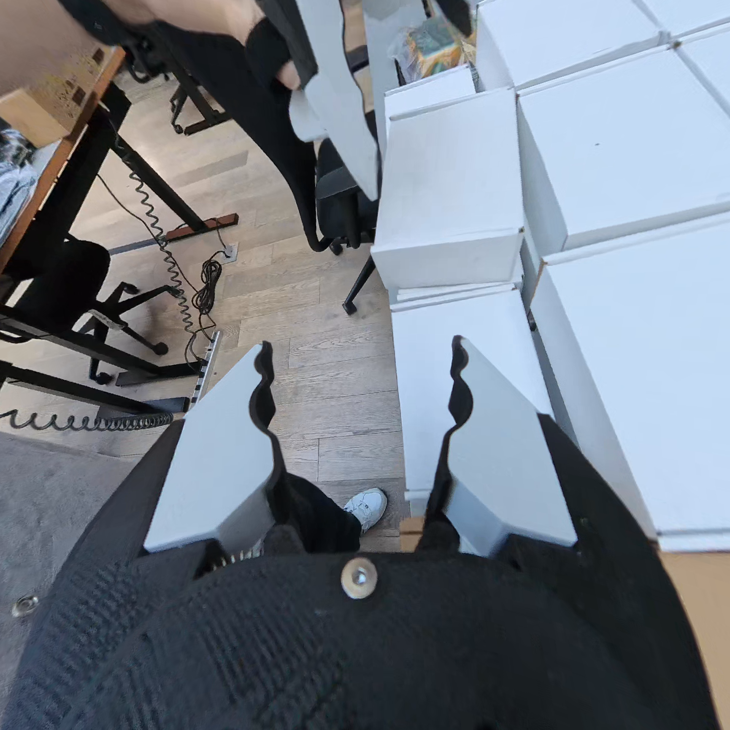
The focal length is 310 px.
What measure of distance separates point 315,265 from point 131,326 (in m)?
1.213

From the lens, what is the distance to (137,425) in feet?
3.968

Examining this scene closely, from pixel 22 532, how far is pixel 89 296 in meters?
1.618

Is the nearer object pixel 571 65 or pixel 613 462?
pixel 613 462

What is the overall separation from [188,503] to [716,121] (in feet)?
1.120

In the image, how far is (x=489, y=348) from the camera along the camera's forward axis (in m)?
0.235

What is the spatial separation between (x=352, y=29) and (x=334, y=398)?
2.913 meters

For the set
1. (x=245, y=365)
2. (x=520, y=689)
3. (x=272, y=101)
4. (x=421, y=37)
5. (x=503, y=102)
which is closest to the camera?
(x=520, y=689)

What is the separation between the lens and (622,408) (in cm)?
15.0

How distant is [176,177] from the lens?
7.850 feet

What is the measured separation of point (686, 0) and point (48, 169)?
57.93 inches

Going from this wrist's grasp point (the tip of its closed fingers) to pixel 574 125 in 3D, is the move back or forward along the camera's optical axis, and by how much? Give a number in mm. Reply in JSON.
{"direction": "forward", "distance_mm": 70}

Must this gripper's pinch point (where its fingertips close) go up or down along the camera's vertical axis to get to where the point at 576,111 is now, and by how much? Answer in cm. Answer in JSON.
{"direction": "up", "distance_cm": 17.5}

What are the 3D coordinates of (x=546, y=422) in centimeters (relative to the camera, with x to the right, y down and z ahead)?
(5.1, 1.6, 8.6)

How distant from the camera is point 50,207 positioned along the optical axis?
1.020 metres

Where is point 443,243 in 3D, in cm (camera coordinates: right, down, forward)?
(5.6, -8.6, 21.7)

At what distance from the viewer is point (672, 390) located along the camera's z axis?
0.147 m

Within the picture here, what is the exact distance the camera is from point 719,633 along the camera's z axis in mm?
149

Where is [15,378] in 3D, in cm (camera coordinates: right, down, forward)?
(-124.7, 4.7, 109.1)

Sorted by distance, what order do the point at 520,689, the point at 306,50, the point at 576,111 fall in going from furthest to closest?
the point at 576,111
the point at 306,50
the point at 520,689

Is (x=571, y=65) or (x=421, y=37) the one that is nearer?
(x=571, y=65)

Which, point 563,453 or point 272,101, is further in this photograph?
point 272,101

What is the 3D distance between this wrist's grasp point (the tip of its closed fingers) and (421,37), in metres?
0.762

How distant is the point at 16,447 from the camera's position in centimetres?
25.3

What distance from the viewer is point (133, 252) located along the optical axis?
2181 mm

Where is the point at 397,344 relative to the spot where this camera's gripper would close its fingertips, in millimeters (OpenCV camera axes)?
(29, -4, 104)

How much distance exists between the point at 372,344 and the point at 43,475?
3.777ft
